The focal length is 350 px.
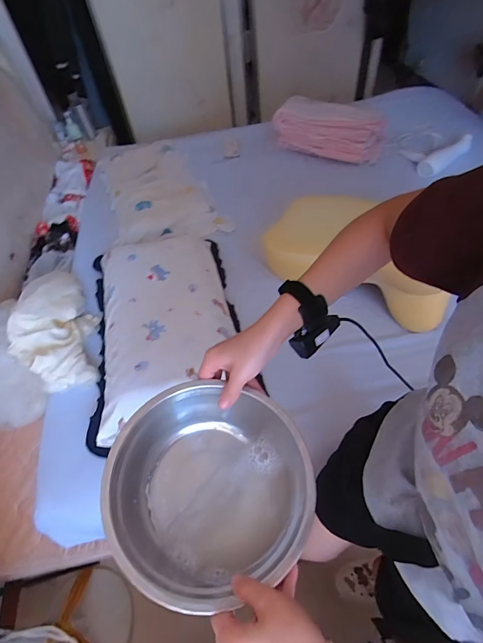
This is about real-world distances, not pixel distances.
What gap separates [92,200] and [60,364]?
1.09 m

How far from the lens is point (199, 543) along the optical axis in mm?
399

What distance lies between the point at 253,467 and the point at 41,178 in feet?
6.19

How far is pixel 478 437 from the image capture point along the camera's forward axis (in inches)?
9.43

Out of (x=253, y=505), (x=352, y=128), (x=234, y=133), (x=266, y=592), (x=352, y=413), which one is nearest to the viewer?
(x=266, y=592)

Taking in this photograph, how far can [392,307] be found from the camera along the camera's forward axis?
3.384 ft

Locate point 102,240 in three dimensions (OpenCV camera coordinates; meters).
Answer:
(-0.614, -0.361, 1.561)

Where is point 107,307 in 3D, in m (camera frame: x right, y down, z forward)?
(-0.410, -0.043, 1.074)

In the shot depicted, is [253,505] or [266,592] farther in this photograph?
[253,505]

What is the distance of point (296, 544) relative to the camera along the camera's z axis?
1.187 feet

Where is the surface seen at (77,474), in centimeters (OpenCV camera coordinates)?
(-37.1, 34.8, 79.8)

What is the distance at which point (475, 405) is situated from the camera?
0.24m

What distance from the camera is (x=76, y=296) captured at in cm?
113.3

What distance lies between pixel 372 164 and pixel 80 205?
4.738 feet

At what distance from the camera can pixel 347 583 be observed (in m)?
1.08

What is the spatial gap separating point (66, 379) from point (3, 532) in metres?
0.39

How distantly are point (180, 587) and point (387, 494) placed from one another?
0.812ft

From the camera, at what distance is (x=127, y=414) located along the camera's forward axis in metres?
0.85

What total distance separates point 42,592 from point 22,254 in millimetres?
1174

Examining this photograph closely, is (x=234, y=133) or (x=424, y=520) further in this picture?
(x=234, y=133)

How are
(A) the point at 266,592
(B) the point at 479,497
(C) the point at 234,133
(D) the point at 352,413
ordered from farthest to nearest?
(C) the point at 234,133, (D) the point at 352,413, (A) the point at 266,592, (B) the point at 479,497

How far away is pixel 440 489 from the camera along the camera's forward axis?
0.909ft
